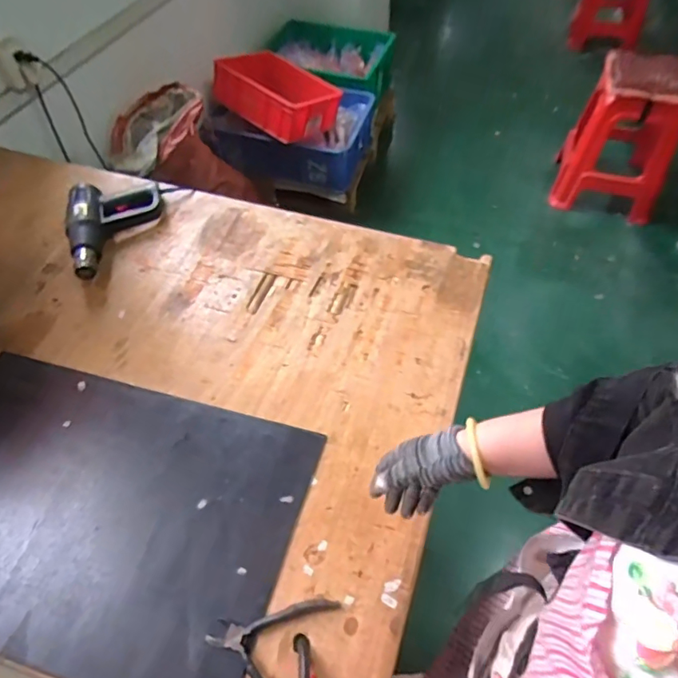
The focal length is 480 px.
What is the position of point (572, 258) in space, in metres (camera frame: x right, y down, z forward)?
(0.935, -0.322, 1.893)

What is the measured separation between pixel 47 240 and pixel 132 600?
2.309ft

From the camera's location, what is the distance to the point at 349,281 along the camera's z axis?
87.8 centimetres

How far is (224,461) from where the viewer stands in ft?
2.275

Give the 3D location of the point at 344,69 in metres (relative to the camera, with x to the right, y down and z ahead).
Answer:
(0.027, -1.258, 2.212)

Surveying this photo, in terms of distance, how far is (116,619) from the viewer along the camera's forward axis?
59.7cm

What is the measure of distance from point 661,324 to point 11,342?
1.925 m

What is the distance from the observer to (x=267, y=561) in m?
0.626

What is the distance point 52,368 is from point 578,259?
72.08 inches

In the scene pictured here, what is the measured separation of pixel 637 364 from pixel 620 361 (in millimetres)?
55

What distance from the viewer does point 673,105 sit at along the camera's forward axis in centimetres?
178.0

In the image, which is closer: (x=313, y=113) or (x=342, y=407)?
(x=342, y=407)

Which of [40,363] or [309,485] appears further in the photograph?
[40,363]

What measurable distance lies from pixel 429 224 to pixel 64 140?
4.409 feet

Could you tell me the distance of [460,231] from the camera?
1.997 metres

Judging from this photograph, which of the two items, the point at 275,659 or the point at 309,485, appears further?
the point at 309,485

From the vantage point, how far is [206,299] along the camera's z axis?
34.27 inches

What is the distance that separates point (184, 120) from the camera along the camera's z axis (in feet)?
4.707

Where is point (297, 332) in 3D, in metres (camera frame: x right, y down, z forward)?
(-0.070, -0.011, 0.819)

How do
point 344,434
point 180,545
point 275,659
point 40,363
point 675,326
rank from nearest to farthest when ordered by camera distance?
point 275,659, point 180,545, point 344,434, point 40,363, point 675,326

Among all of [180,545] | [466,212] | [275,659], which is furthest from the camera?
[466,212]

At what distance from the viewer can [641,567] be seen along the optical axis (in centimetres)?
22.4

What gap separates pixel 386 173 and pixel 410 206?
197mm
